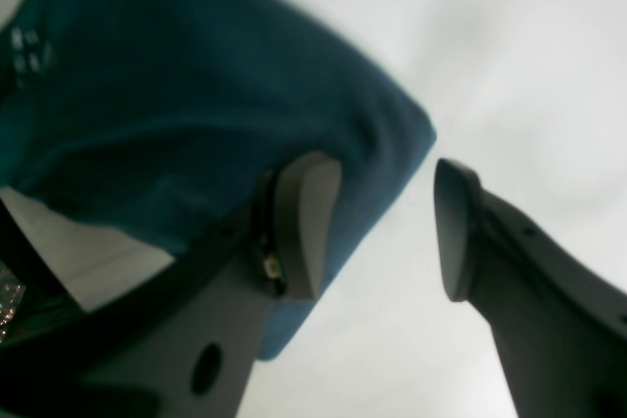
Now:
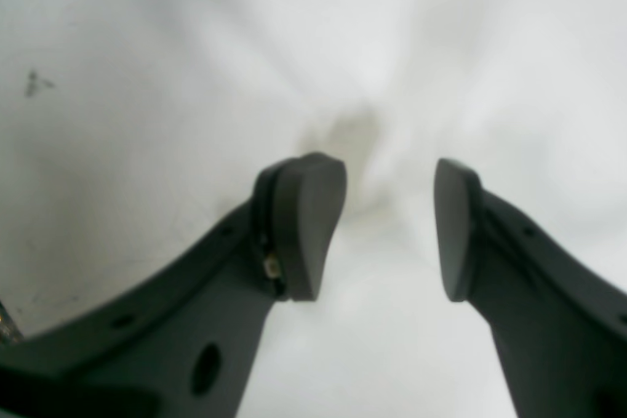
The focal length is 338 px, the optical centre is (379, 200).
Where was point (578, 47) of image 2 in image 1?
[558, 24]
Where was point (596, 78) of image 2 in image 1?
[571, 52]
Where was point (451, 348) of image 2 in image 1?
[430, 275]
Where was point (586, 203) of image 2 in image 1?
[554, 160]
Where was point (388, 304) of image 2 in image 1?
[378, 235]
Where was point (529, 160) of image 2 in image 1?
[508, 119]
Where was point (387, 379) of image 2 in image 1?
[373, 299]
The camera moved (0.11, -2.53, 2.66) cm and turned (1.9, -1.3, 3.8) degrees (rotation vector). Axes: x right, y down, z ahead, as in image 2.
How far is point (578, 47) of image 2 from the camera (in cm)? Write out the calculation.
Match in image 1: (558, 24)
Lens distortion: small
With the camera's turn undone = (558, 24) rotated by (-1.9, 1.3, -3.8) degrees = (553, 24)
Shift in x = 553 - 578 = -25 px
Pixels from centre = 553 - 379 = 174 px
Depth = (focal length * move right - pixels from centre * move ahead) / shift = (338 * 0.11 - 174 * 2.66) / (-25) = (37.18 - 462.84) / (-25) = -425.66 / (-25) = 17.0 cm
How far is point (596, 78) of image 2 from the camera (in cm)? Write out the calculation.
Match in image 1: (571, 52)
Lens distortion: small
With the camera's turn undone = (571, 52) rotated by (-1.9, 1.3, -3.8) degrees = (568, 51)
Shift in x = 568 - 596 = -28 px
Pixels from centre = 568 - 379 = 189 px
Depth = (focal length * move right - pixels from centre * move ahead) / shift = (338 * 0.11 - 189 * 2.66) / (-28) = (37.18 - 502.74) / (-28) = -465.56 / (-28) = 16.6 cm
